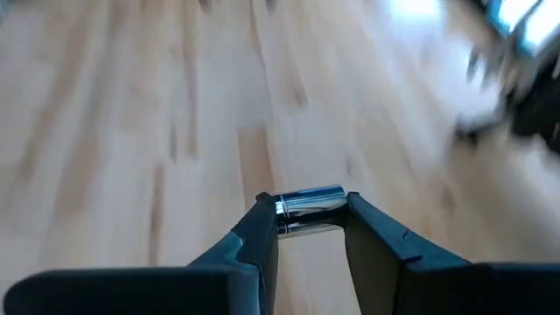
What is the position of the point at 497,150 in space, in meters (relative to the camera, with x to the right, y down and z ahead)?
(0.242, -0.010, 0.319)

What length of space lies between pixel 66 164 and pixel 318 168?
25.6 centimetres

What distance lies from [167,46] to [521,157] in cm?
45.7

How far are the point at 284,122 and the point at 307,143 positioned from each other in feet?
0.12

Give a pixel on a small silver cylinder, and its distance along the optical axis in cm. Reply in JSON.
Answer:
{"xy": [308, 210], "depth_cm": 10.0}

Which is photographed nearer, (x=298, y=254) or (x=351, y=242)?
(x=351, y=242)

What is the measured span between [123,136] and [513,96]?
1.386 feet

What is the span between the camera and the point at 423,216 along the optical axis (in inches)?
10.75

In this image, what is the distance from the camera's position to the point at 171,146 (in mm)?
301

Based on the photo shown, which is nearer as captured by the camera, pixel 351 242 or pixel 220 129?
pixel 351 242

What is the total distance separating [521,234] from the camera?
26.9 cm

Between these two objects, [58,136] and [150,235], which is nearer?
[150,235]

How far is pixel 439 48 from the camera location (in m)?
0.41

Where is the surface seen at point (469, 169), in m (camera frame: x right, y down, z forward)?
(0.200, 0.011, 0.305)

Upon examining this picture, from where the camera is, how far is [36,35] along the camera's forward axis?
38.3cm

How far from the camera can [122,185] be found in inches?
10.81

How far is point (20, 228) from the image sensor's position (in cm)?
24.8

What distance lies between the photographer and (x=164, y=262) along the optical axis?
240 mm
